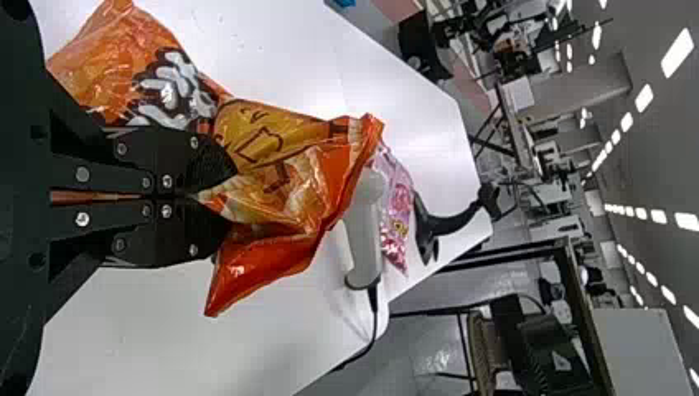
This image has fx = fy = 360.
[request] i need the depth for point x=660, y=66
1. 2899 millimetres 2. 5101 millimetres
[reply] 2.
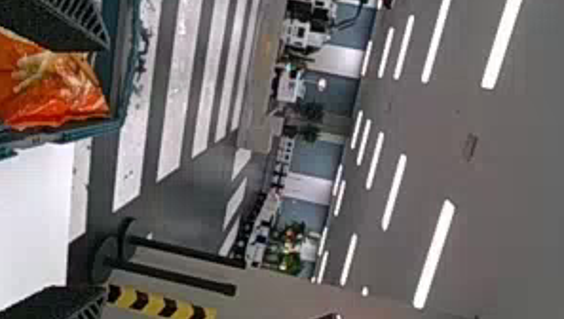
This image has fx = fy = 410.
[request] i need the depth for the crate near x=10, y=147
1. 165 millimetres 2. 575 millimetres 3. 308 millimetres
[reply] 3.
